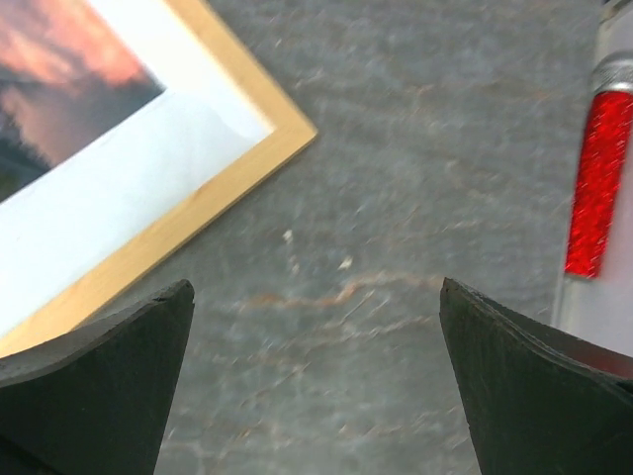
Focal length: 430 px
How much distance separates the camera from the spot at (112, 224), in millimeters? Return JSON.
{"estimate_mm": 282}
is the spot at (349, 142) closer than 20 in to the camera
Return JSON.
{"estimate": true}
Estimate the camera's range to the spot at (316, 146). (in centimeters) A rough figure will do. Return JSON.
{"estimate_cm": 33}
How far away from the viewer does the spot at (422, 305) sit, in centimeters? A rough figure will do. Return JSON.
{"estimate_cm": 33}
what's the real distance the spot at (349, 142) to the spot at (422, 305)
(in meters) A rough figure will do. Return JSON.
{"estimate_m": 0.14}
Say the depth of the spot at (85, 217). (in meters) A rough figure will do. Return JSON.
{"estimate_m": 0.28}
